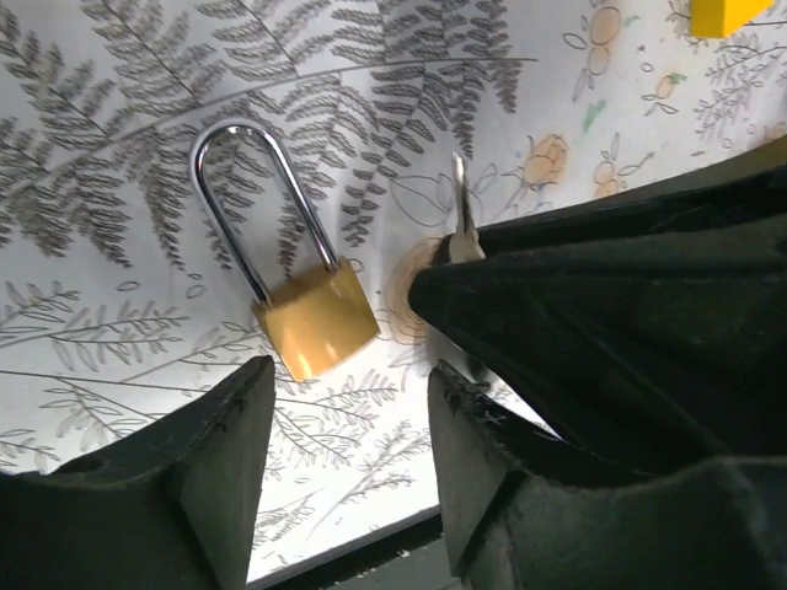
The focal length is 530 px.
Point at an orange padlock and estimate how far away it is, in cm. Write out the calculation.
Position in the image: (315, 314)
Endpoints: (219, 121), (339, 362)
Size in pixels = √((339 - 219)² + (362 - 121)²) = 269 px
Actual size ≈ 7.0 cm
Depth = focal length · actual size / size in pixels = 530 · 7.0 / 269 = 13.8 cm
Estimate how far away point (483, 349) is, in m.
0.123
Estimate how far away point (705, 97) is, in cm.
20.2
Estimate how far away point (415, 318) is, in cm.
18.2
